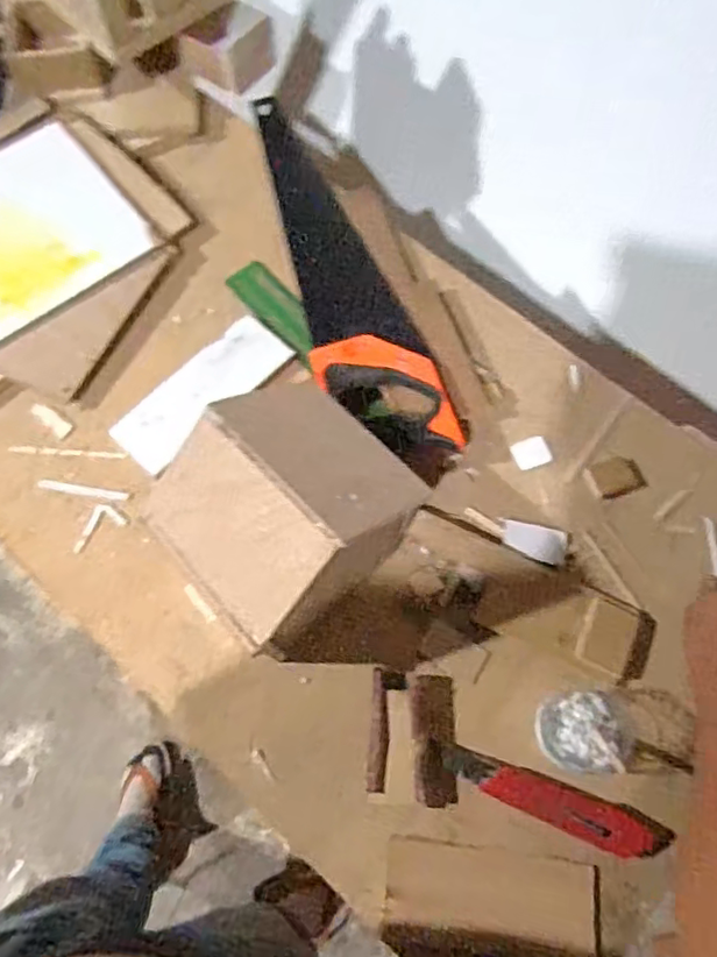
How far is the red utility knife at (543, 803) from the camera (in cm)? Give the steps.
Edges: (443, 763), (669, 847)
True span parallel to the image plane ≈ 19.8 cm
Span in the image = √((669 − 443)² + (847 − 763)²) = 241 px
Focal length ≈ 700 px
Depth = focal length × true span ÷ span in the image = 700 × 19.8 ÷ 241 = 57.5 cm
